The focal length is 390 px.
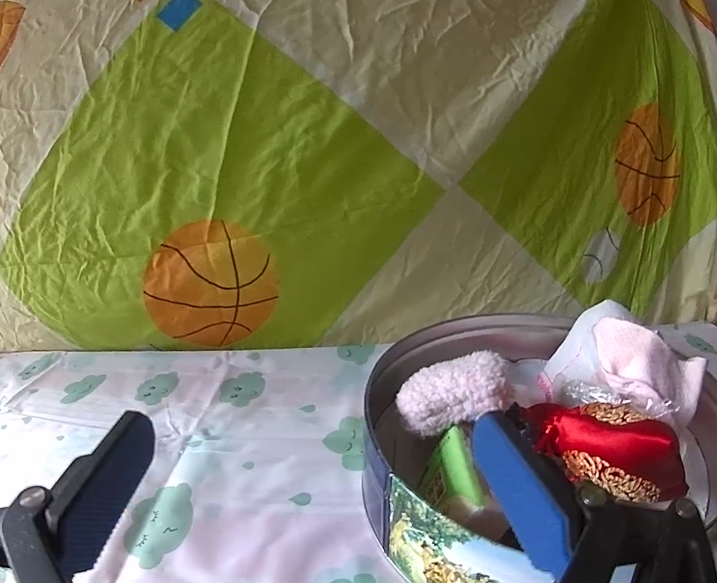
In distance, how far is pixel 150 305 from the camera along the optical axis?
37.2cm

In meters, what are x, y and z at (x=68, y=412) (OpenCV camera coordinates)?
(-0.282, 0.119, 0.285)

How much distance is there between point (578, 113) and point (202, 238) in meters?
0.443

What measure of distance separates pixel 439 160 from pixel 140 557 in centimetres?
40.0

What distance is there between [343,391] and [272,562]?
186 mm

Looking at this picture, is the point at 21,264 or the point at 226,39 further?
the point at 21,264

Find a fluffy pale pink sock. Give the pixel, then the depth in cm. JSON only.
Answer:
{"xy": [453, 392], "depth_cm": 19.7}

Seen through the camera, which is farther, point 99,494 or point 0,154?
point 0,154

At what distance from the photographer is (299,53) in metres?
0.306

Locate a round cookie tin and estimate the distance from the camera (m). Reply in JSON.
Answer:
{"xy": [440, 558], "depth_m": 0.130}

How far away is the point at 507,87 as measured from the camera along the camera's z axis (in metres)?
0.335

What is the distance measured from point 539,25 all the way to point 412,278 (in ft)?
1.092

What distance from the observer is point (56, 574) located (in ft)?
0.117

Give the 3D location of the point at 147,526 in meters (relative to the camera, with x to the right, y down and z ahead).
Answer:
(-0.125, 0.145, 0.177)

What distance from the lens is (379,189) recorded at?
0.359m

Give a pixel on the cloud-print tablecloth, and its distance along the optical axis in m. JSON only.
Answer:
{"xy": [223, 504], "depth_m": 0.206}

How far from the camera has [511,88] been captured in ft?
1.101

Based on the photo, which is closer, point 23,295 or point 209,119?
point 209,119

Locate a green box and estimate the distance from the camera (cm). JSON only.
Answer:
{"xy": [453, 473], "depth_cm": 16.6}

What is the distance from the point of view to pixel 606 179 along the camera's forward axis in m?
0.388

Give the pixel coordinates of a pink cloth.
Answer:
(644,366)

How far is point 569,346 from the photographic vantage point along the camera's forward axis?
29.2cm
